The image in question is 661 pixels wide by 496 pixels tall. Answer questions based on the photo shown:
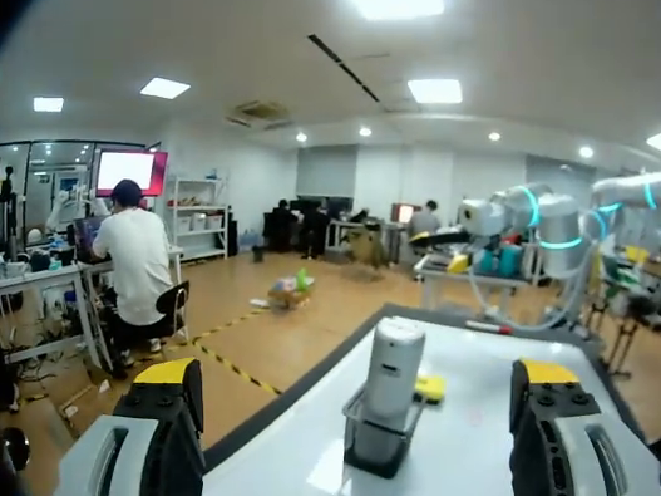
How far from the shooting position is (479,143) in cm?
397.6

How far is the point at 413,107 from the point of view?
3.34 metres

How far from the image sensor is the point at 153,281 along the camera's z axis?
1176mm

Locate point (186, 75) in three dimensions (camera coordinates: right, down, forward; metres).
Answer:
(-1.811, -2.044, 2.364)

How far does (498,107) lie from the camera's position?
2.62 m

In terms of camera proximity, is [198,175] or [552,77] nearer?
[552,77]

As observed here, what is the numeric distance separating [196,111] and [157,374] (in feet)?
15.55

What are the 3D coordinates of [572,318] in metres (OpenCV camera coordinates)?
(1.992, 0.598, 1.467)

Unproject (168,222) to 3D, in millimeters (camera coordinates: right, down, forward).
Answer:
(-2836, -432, 4008)

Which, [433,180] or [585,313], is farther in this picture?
[433,180]

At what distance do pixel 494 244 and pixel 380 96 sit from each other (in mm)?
3349

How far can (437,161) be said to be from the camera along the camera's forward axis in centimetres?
447.1

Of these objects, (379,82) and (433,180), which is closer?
(379,82)

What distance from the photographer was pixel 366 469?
0.24 meters

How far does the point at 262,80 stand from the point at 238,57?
2.115 feet

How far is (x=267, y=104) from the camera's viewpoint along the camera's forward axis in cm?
356.1

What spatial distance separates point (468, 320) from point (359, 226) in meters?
4.34

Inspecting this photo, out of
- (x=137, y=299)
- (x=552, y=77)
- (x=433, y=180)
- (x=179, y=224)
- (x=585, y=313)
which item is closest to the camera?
(x=137, y=299)

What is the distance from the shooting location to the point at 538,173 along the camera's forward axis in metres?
3.53

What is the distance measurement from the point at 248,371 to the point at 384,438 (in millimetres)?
1647

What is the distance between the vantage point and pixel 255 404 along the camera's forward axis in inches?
50.45

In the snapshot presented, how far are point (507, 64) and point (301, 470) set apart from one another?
302.1 cm

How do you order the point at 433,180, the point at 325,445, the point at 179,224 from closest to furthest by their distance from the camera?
1. the point at 325,445
2. the point at 179,224
3. the point at 433,180
